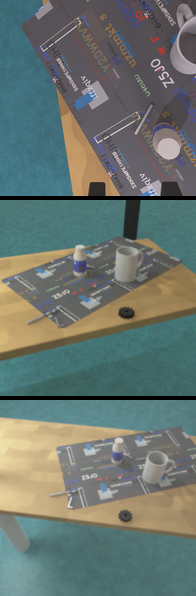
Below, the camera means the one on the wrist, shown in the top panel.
Query: Along the viewing direction, how far away is the bottle at column 166, row 141?
Result: About 258 mm
Query: Estimate the real-world distance between the point at column 188, row 125 and the point at column 114, row 56.
Result: About 192 mm
Query: As seen in the photo, which lies farther from the camera: the point at column 188, row 125 or the point at column 1, row 147?
Result: The point at column 1, row 147
